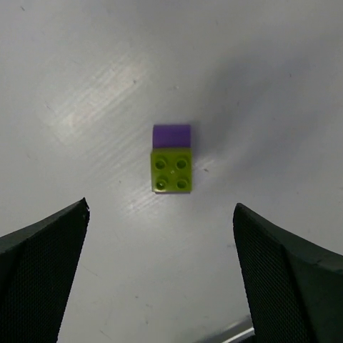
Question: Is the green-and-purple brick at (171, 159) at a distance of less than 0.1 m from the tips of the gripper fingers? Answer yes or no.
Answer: Yes

